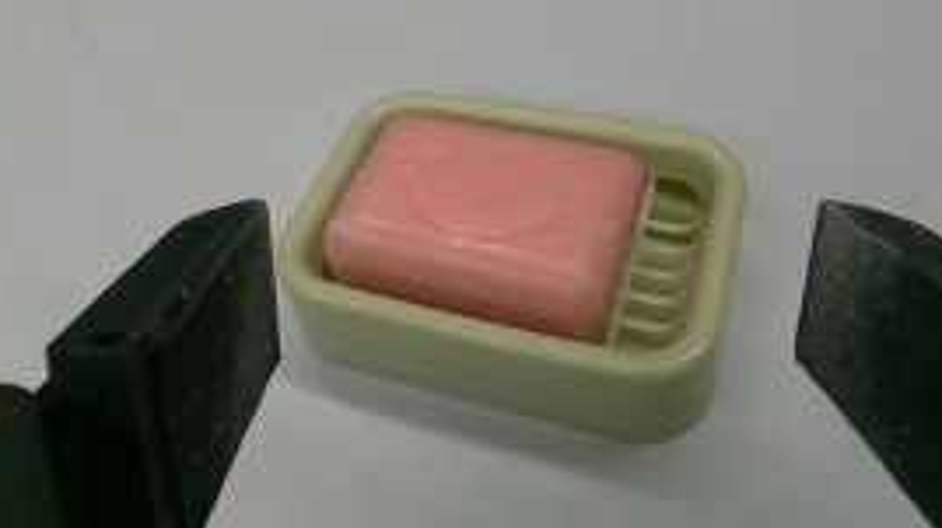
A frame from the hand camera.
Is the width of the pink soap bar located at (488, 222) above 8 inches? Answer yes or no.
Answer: no
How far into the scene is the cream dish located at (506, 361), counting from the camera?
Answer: 7.5 inches
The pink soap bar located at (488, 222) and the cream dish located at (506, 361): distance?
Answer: 1.4 inches
